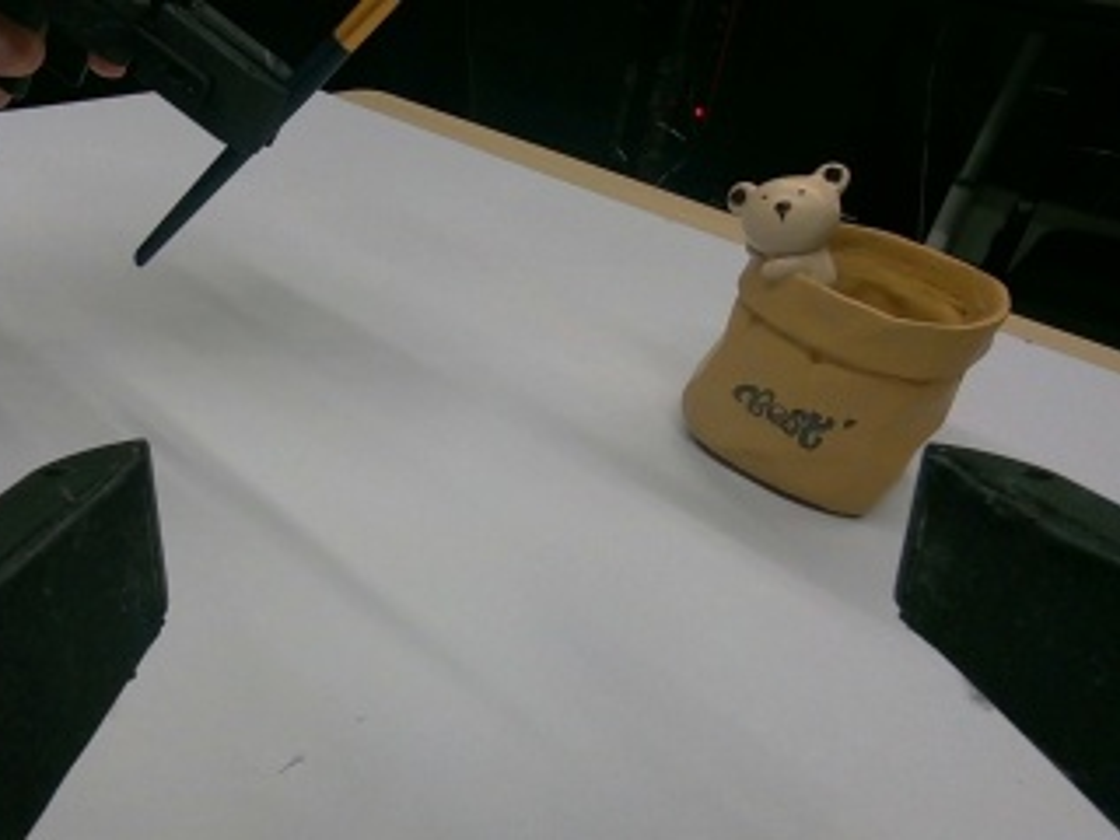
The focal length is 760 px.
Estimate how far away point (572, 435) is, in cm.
28.7
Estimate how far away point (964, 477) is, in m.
0.08
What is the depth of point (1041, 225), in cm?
134.3
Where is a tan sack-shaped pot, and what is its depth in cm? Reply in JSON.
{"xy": [824, 386], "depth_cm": 23.7}
